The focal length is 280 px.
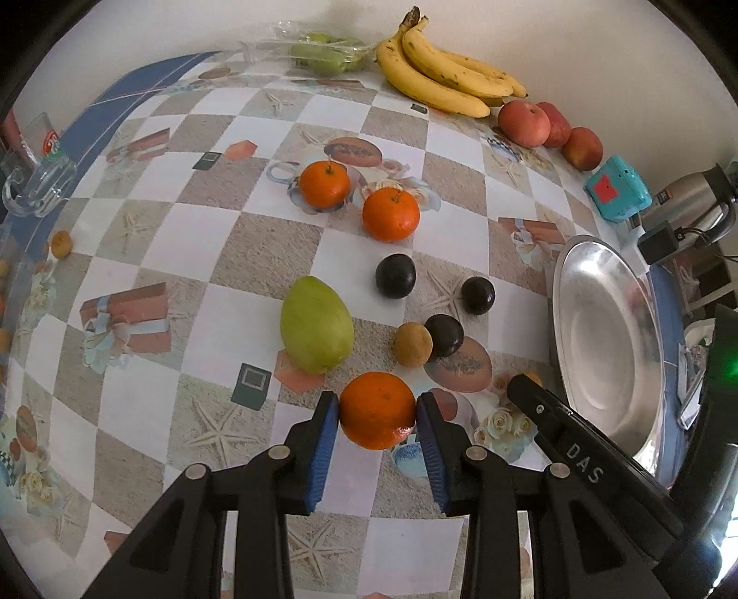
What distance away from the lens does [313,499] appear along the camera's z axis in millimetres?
66

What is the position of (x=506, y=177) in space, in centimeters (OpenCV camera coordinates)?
(14.8, -16.4, 26.1)

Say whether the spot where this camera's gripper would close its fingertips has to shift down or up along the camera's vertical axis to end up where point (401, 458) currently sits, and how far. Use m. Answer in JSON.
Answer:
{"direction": "down", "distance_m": 0.048}

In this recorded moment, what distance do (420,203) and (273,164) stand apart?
0.131m

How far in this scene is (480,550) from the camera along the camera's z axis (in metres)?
0.041

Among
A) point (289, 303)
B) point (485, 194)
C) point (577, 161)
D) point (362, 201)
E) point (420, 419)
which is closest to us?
point (420, 419)

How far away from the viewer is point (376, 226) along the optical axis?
183mm

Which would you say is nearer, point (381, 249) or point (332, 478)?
point (332, 478)

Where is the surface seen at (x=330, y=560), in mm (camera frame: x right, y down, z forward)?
(-28, 149, 131)

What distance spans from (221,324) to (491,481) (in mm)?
167

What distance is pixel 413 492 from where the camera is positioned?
0.512 feet

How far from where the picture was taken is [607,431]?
201mm

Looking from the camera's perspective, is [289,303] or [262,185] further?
[262,185]

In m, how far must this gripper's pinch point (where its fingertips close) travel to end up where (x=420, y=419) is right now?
0.028

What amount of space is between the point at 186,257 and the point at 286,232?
0.077 metres

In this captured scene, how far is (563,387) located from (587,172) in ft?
1.470

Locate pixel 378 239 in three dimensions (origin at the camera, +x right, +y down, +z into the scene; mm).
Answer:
(3, -62, 202)

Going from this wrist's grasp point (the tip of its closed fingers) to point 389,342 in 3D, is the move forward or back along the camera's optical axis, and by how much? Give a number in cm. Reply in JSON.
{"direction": "forward", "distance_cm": 5.1}

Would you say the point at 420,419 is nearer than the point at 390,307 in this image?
Yes

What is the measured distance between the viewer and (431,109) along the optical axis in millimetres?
276

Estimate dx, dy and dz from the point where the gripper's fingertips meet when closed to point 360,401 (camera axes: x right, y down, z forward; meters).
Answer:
(-0.005, -0.002, -0.014)

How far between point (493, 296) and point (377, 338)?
0.087 m

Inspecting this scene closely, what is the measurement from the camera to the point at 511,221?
241 millimetres

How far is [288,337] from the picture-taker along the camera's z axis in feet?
0.467

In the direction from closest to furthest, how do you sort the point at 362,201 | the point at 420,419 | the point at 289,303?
the point at 420,419, the point at 289,303, the point at 362,201

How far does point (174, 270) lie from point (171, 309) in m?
0.030

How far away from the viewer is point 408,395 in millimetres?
124
